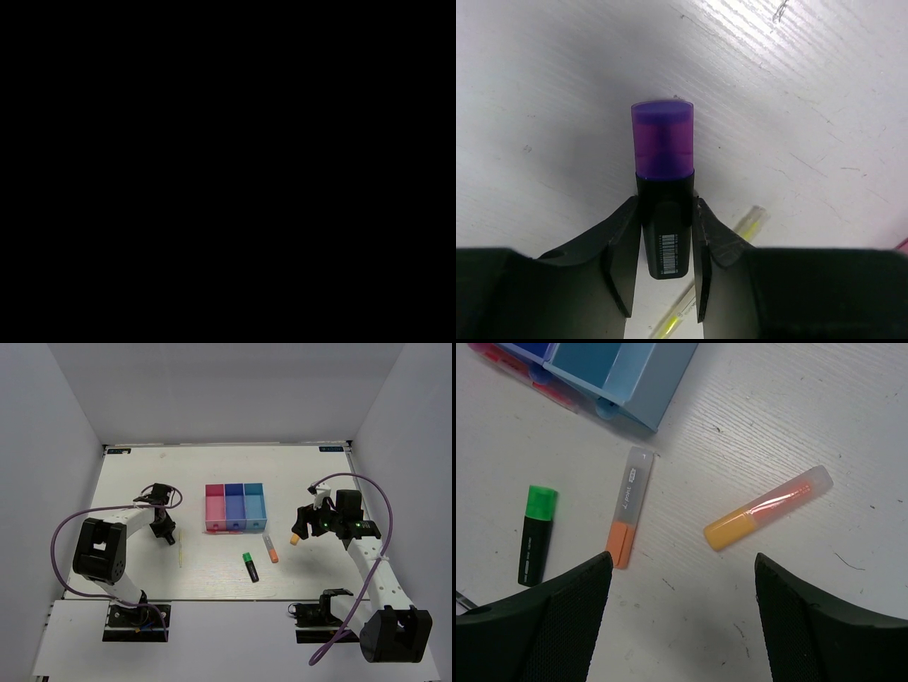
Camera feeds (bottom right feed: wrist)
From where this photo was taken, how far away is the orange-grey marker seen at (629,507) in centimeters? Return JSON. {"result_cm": 27.6}
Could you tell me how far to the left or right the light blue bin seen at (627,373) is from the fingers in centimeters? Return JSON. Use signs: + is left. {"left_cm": 6.0}
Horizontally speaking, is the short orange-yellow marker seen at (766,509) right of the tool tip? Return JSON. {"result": true}
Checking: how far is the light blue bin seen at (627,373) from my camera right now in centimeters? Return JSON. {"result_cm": 28.0}
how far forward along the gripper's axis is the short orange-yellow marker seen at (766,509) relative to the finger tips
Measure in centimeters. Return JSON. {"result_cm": 8.9}
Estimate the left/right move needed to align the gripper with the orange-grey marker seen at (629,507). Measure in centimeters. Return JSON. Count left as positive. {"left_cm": 5.6}
